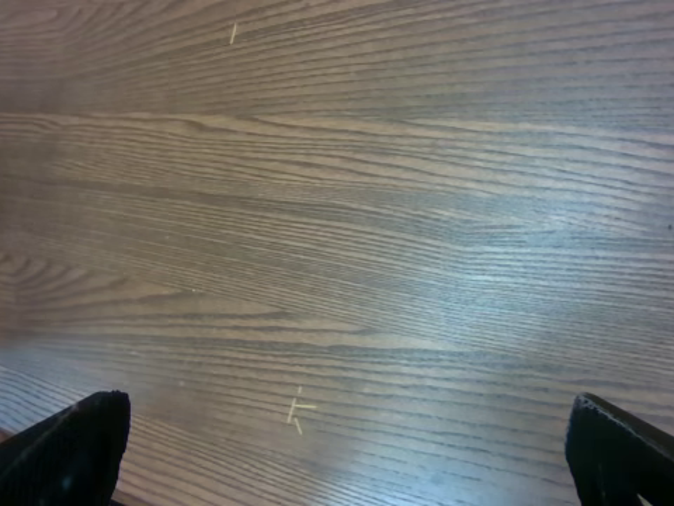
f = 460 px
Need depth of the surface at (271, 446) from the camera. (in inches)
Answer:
14.6 in
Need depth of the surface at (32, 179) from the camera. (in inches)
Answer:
20.1 in
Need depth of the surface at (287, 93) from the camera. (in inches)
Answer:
15.6 in
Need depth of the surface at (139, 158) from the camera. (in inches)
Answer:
17.9 in
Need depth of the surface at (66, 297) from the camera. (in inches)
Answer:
18.7 in
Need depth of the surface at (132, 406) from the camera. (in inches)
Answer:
16.9 in
